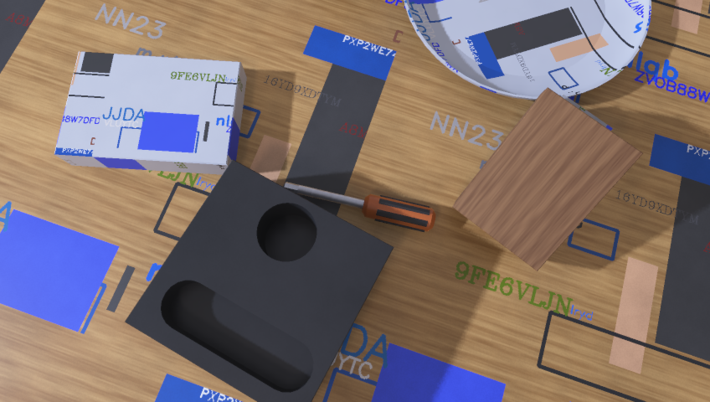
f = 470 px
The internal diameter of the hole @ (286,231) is 36 mm.
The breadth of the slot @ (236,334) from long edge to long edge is 29 mm.
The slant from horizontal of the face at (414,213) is 8 deg.
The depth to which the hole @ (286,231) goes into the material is 33 mm.
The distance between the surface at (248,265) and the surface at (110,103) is 159 mm.
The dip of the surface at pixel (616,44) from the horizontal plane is 22 deg.
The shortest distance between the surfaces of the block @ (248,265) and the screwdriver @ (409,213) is 6 mm.
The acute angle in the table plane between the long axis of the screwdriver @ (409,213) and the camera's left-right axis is 13 deg.
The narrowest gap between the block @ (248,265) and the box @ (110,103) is 11 mm.
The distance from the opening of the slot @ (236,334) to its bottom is 15 mm.
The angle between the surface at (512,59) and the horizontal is 0 deg.
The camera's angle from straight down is 15 deg.
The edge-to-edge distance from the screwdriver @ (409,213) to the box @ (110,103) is 39 mm.
